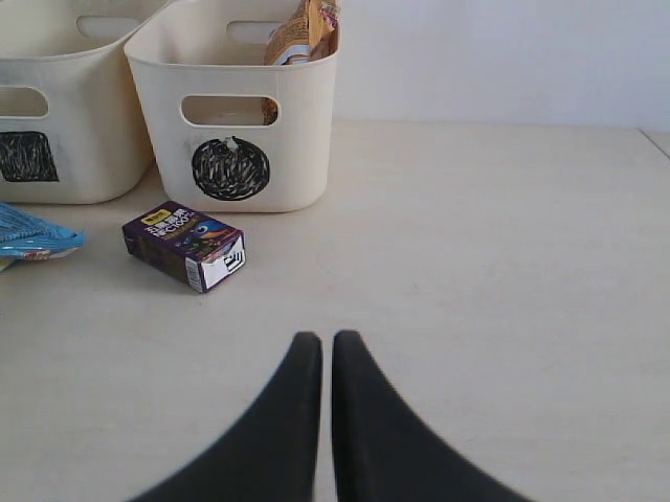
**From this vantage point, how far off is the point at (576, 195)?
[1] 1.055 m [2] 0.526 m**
[2] 0.526 m

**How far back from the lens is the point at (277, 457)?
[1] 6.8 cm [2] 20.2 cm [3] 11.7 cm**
[1] 6.8 cm

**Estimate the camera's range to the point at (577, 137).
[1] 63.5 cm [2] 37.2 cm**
[1] 63.5 cm

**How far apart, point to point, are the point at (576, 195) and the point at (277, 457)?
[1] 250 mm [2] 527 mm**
[2] 527 mm

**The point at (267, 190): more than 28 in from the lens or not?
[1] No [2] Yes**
[1] No

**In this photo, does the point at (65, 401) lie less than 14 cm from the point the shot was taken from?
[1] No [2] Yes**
[1] No

